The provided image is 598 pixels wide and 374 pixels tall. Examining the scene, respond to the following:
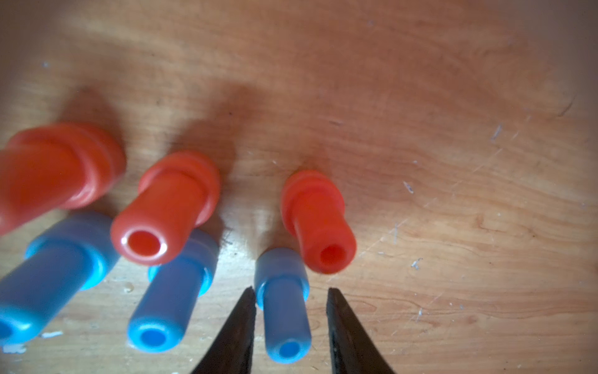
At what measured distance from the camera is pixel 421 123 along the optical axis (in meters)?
0.093

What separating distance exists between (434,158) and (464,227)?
1.92 inches

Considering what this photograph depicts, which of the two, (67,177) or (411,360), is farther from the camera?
(411,360)

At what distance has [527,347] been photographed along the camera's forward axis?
0.175 metres

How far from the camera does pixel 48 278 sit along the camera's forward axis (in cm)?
6.6

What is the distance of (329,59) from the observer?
0.079 m

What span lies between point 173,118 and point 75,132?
0.029 metres

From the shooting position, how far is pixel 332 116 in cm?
8.7

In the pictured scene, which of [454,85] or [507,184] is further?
[507,184]

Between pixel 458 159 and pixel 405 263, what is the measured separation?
0.197 ft

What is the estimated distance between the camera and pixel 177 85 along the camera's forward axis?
7.6 centimetres

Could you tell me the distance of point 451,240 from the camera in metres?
0.121

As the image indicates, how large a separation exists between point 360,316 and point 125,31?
17.3 centimetres

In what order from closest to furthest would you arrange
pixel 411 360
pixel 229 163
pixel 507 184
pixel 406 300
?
pixel 229 163, pixel 507 184, pixel 406 300, pixel 411 360

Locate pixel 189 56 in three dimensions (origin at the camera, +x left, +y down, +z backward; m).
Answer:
(0.036, -0.041, -0.074)

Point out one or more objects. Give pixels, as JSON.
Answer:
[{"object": "small upright blue plastic stamp", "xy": [285, 311]}]

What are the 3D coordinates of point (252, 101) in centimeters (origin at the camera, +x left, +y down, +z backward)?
(1.6, -2.9, -8.1)

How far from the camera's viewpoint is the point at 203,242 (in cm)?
9.3
